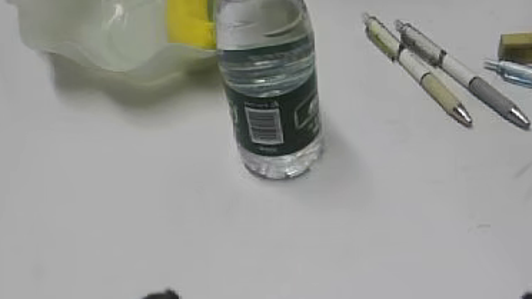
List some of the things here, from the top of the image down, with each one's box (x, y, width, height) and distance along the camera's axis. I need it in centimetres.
1. pen: [362, 13, 110, 114], 55.5 cm
2. pen: [395, 20, 136, 110], 55.0 cm

